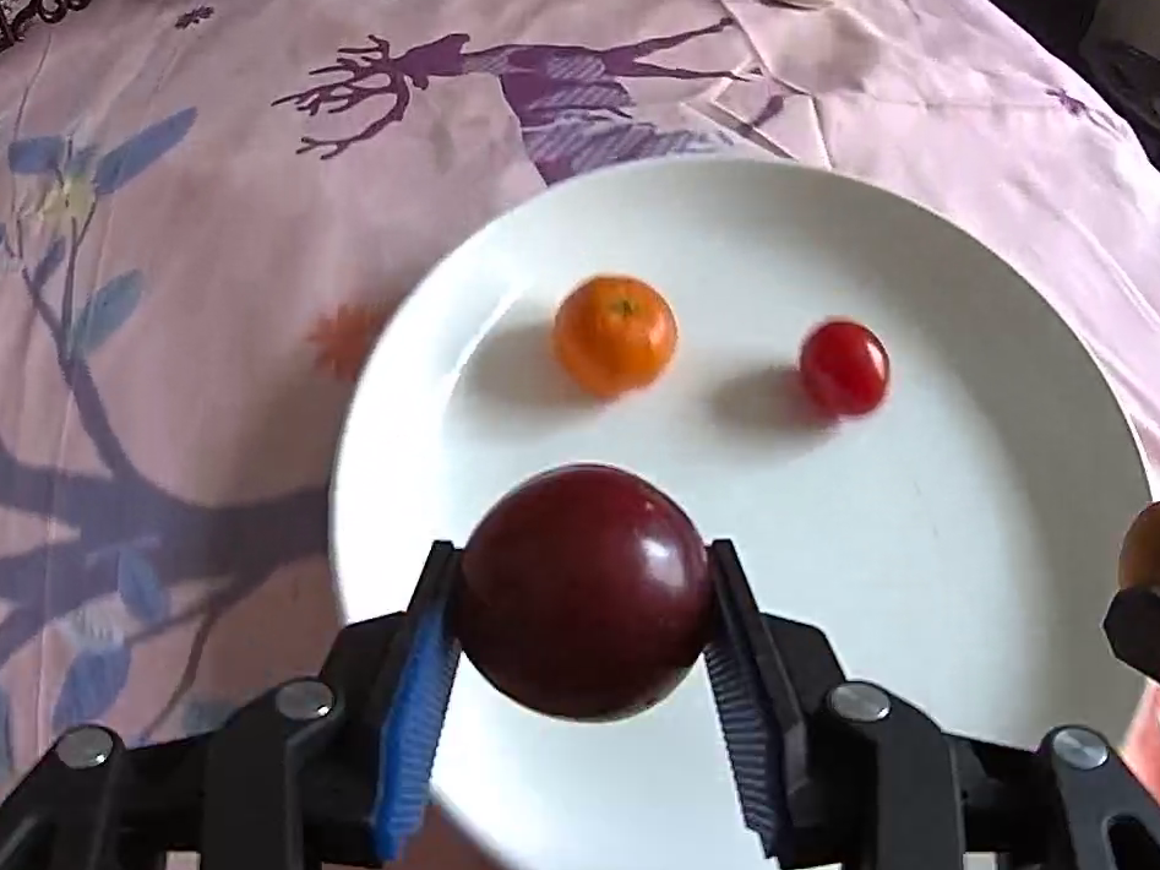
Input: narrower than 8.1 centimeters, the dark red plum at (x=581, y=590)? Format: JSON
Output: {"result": true}
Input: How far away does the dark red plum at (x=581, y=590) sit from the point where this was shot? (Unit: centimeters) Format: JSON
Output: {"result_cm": 9.9}
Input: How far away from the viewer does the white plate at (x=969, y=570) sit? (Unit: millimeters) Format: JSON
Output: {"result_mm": 212}
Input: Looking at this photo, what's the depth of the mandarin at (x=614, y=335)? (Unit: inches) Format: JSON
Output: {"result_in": 8.7}
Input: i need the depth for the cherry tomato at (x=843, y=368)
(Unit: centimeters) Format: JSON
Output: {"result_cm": 22.6}
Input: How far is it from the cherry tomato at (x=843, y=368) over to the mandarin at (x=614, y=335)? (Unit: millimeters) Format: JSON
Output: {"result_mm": 73}
